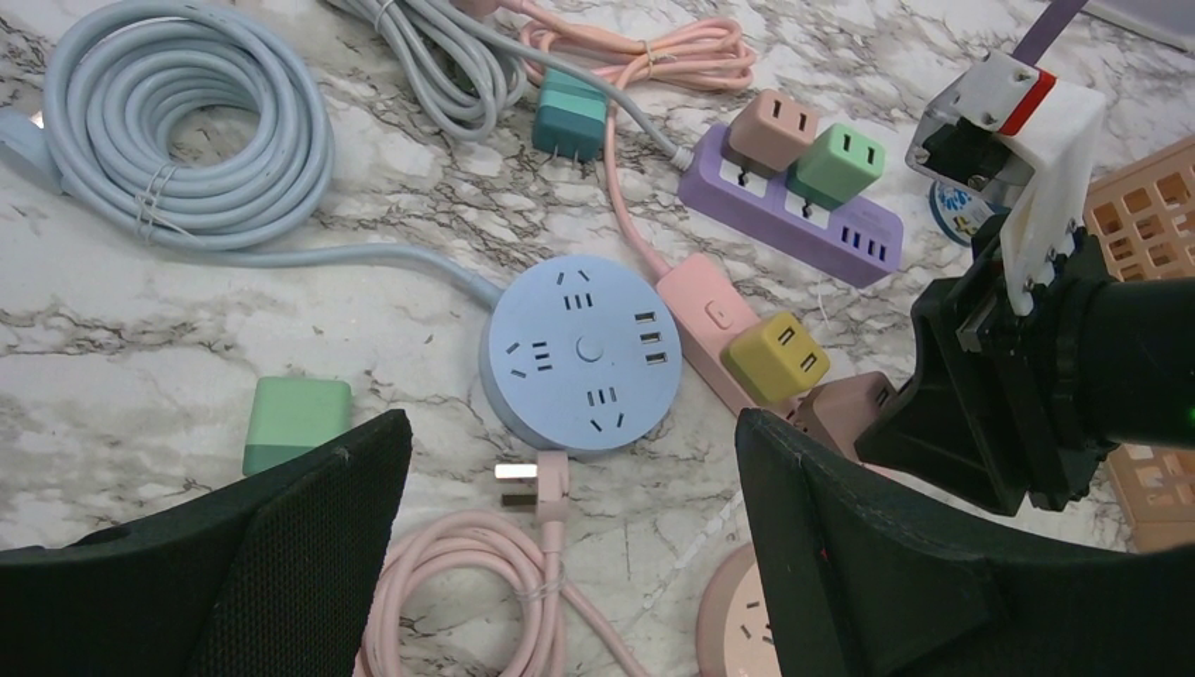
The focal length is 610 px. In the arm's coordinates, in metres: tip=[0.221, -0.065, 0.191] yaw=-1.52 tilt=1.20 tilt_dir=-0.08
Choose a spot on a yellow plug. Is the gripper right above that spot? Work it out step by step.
Yellow plug: pixel (774, 358)
Where the gripper would land: (476, 483)
Gap right in the picture ≈ 0.139 m
Gap up in the picture ≈ 0.060 m
Picture right, in the arm's axes = (cos(yaw), sin(yaw)) = (cos(-1.52), sin(-1.52)) = (0.051, -0.999)
Picture up, in the arm's axes = (-sin(yaw), cos(yaw)) = (0.999, 0.051)
Move = gap right × picture right + gap up × picture up = 0.139 × (0.051, -0.999) + 0.060 × (0.999, 0.051) = (0.067, -0.136) m
Target = tip + move = (0.221, -0.065) + (0.067, -0.136) = (0.288, -0.201) m
Length of the move = √(0.067² + (-0.136)²) = 0.152 m
Lined up (within 0.02 m)? 0.152 ≥ 0.02, so no
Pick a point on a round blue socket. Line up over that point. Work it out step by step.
Round blue socket: pixel (582, 337)
Where the gripper would land: (476, 483)
Gap right in the picture ≈ 0.048 m
Gap up in the picture ≈ 0.075 m
Picture right, in the arm's axes = (cos(yaw), sin(yaw)) = (cos(-1.52), sin(-1.52)) = (0.051, -0.999)
Picture up, in the arm's axes = (-sin(yaw), cos(yaw)) = (0.999, 0.051)
Move = gap right × picture right + gap up × picture up = 0.048 × (0.051, -0.999) + 0.075 × (0.999, 0.051) = (0.077, -0.044) m
Target = tip + move = (0.221, -0.065) + (0.077, -0.044) = (0.298, -0.109) m
Length of the move = √(0.077² + (-0.044)²) = 0.089 m
Already lined up (within 0.02 m)? 0.089 ≥ 0.02, so no
